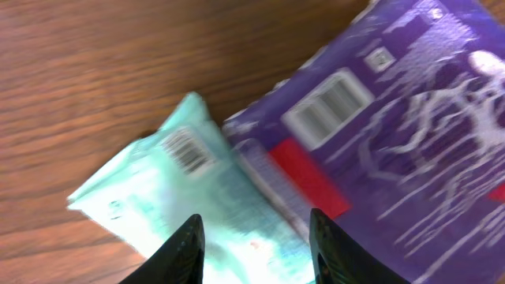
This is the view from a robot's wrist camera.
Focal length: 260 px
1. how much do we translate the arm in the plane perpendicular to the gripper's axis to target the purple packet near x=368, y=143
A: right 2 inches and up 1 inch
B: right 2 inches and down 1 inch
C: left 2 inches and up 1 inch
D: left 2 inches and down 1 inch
A: right 2 inches and up 1 inch
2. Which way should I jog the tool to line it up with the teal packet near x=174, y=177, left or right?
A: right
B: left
B: left
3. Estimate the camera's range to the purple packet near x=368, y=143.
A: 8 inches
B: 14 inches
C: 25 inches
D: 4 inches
D: 4 inches
